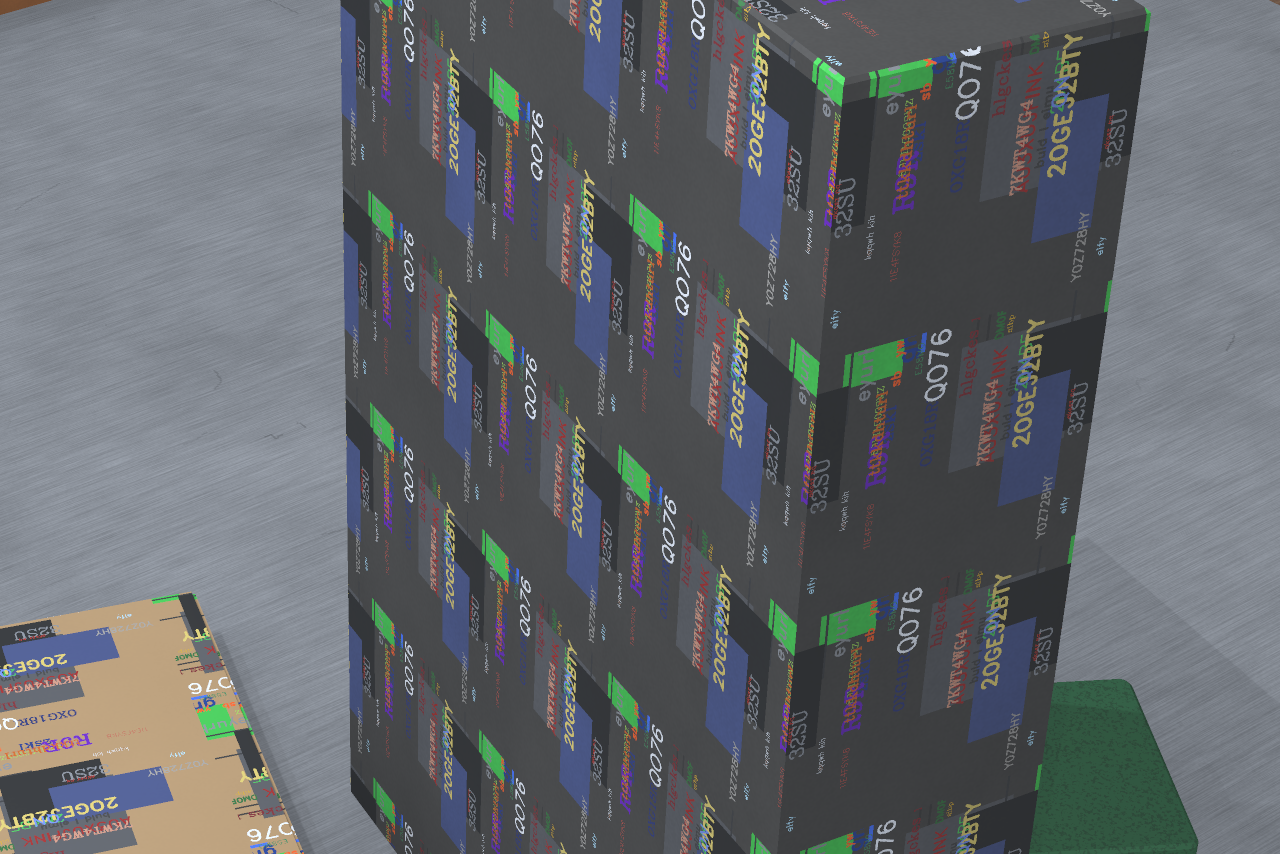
<question>Please tell me the depth of the surface at (1060, 715) as seen from the camera. Use inches. A rough figure will do.</question>
<answer>Looks like 31 in.</answer>
<question>Distance of the surface at (1046, 780) from the lens (inches)? A rough figure will do.</question>
<answer>I'd estimate 30 in.</answer>
<question>In the actual world, the surface at (1087, 514) is how far from the surface at (161, 684) (inches)? A rough figure will do.</question>
<answer>The distance is about 11 in.</answer>
<question>If I'm looking through this camera, how far away is the surface at (857, 157) (inches)? A rough figure will do.</question>
<answer>I'd say 20 in.</answer>
<question>Is the surface at (211, 187) less than 70 in out from the lens? True or false?</question>
<answer>True</answer>
<question>Determine whether the surface at (213, 55) is positioned farther from the camera than the surface at (1087, 514). True or false?</question>
<answer>True</answer>
